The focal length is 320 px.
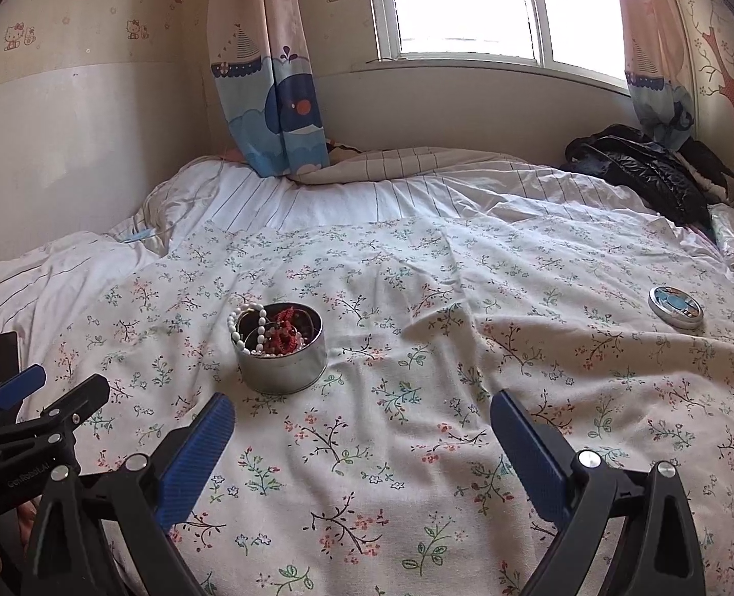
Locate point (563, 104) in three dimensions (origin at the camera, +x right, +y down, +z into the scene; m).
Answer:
(0.768, -0.763, 0.882)

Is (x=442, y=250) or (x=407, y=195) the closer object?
(x=442, y=250)

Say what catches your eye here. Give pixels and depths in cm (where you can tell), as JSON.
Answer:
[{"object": "tin", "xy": [281, 362], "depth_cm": 28.2}, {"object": "lid", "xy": [676, 307]}]

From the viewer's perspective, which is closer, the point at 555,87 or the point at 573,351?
the point at 573,351

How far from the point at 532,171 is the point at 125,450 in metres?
1.020

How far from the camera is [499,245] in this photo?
0.487m

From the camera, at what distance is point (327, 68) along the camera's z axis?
967mm

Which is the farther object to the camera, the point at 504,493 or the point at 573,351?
the point at 573,351

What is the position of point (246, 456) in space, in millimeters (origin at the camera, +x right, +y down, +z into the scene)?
(-101, 133, 228)

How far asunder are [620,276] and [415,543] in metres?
0.481

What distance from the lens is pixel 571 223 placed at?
55.3 centimetres

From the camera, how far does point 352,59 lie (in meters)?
0.943

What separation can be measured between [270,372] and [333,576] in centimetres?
19.3

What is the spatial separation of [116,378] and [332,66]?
3.943 feet

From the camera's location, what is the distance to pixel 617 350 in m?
0.245

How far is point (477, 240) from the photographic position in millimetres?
512

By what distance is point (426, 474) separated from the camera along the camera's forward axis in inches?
7.59

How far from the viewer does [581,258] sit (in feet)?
1.425
